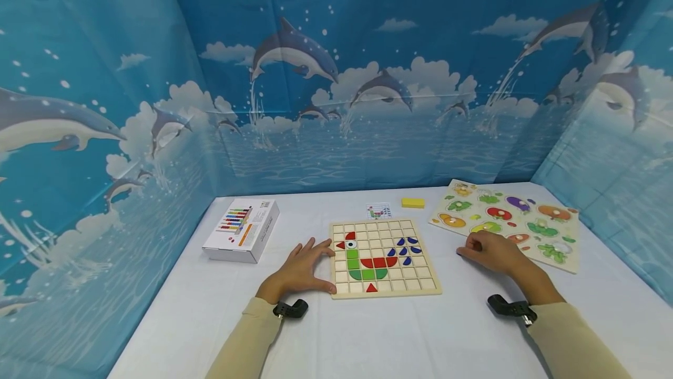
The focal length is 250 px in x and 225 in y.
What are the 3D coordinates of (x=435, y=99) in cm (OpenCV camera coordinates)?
(26.6, -24.5, 61.4)

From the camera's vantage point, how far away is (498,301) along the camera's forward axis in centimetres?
45.4

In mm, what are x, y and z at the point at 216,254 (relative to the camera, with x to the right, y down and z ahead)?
(-267, 175, 603)

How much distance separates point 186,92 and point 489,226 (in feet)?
2.650

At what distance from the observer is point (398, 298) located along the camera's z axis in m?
0.504

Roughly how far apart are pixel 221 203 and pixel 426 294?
0.646 metres

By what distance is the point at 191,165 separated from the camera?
64.9 cm

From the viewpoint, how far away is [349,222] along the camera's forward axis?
684 mm

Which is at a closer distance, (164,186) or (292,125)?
(164,186)

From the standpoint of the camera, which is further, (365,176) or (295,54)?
(365,176)

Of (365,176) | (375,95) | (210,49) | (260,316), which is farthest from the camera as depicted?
(365,176)

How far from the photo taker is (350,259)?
0.587 m

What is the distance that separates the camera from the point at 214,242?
598 mm

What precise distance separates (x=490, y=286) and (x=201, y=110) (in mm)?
786

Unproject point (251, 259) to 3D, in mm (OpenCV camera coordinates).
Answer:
(-181, 185, 595)

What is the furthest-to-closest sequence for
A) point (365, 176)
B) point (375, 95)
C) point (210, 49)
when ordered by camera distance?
1. point (365, 176)
2. point (375, 95)
3. point (210, 49)

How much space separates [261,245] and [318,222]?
16.5 centimetres

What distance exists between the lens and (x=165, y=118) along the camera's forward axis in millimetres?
530

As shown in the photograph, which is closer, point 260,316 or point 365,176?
point 260,316

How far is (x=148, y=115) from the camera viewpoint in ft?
1.576

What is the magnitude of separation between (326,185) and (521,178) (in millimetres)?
609

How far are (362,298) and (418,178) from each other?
458 millimetres

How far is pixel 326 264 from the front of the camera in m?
0.586
